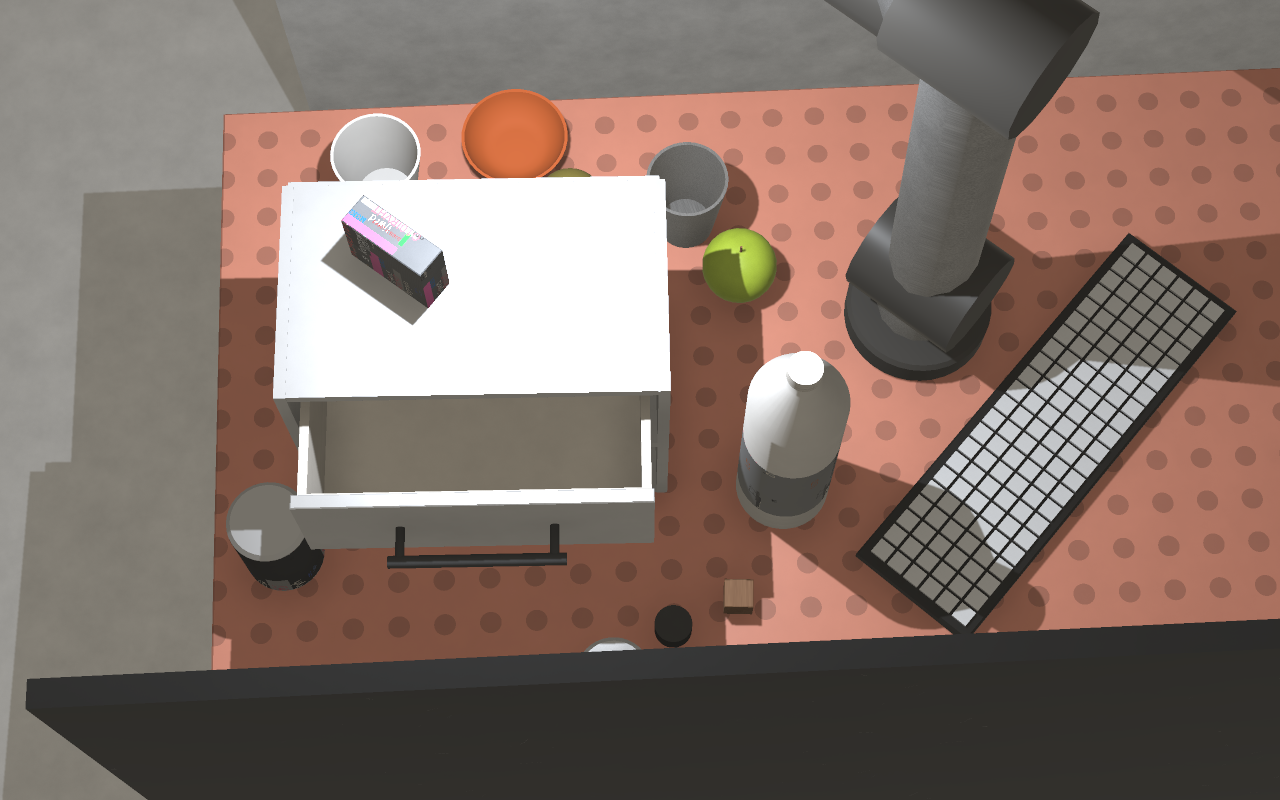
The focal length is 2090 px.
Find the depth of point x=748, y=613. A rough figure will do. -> 2.0 m.
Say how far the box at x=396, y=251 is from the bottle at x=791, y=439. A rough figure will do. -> 0.4 m.
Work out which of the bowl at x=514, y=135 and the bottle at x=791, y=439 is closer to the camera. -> The bottle.
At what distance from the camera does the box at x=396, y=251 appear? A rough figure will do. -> 1.7 m.
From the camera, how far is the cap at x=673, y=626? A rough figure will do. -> 1.9 m.
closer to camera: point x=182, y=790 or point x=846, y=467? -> Point x=182, y=790.
